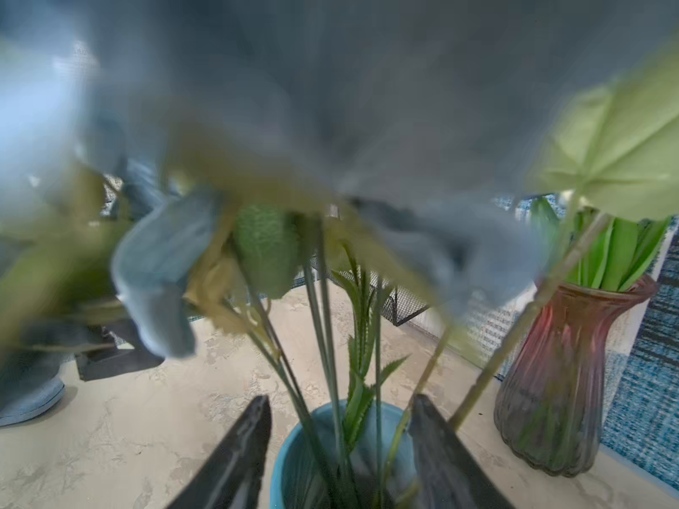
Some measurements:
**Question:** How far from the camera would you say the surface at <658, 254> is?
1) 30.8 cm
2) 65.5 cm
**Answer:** 1

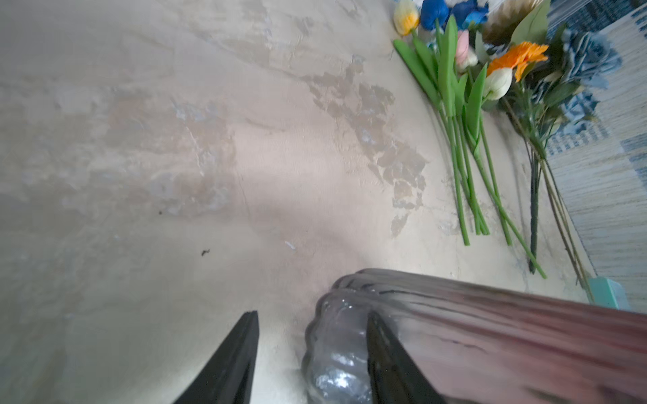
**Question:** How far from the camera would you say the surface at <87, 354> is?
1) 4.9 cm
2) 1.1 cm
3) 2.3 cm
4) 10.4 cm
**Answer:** 4

